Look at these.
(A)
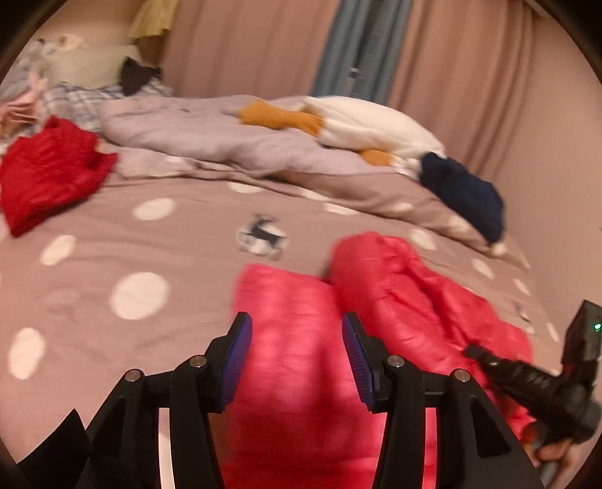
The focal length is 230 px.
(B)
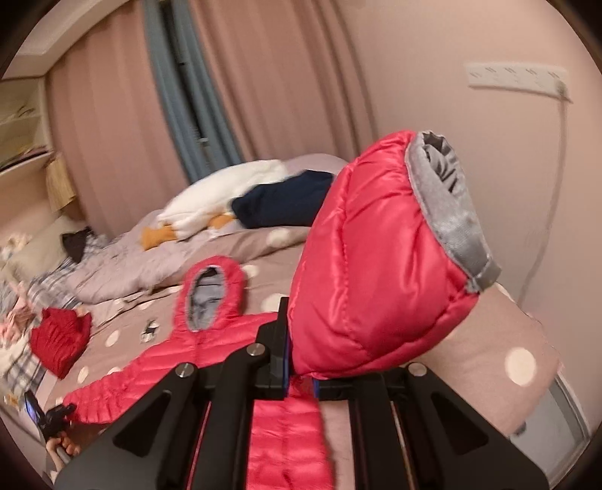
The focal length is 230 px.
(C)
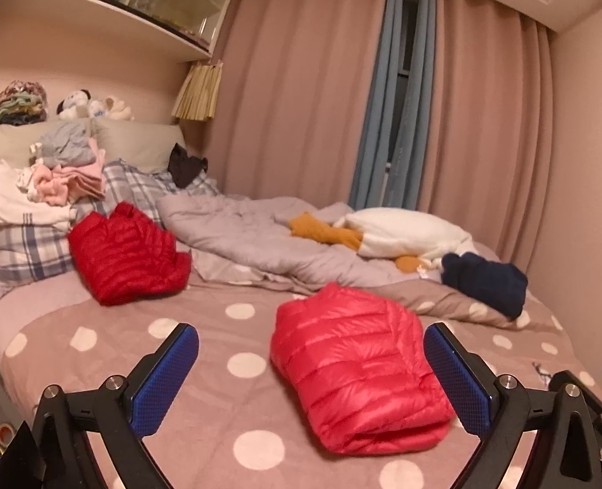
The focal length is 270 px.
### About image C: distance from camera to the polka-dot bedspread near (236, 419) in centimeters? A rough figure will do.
Roughly 31 centimeters from the viewpoint.

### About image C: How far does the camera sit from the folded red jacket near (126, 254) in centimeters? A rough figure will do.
It's 56 centimeters away.

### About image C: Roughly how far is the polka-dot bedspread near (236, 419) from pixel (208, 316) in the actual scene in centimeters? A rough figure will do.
Straight line: 27 centimeters.

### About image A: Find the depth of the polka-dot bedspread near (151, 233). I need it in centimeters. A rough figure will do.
I'd estimate 28 centimeters.

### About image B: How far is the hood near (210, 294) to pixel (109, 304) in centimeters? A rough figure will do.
59 centimeters

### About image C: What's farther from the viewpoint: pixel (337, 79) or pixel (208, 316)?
Pixel (337, 79) is the more distant one.

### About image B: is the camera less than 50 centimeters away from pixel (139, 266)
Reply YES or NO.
NO

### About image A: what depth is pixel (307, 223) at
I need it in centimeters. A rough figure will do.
It's about 38 centimeters away.

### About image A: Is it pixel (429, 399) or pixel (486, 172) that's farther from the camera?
It's pixel (486, 172).

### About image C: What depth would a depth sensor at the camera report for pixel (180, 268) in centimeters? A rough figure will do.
Pixel (180, 268) sits about 66 centimeters away.

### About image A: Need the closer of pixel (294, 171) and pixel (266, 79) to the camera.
Pixel (294, 171), I think.

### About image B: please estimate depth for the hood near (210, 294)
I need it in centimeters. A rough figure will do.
About 56 centimeters from the camera.

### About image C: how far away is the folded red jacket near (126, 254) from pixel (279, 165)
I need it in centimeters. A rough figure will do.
Best guess: 113 centimeters.

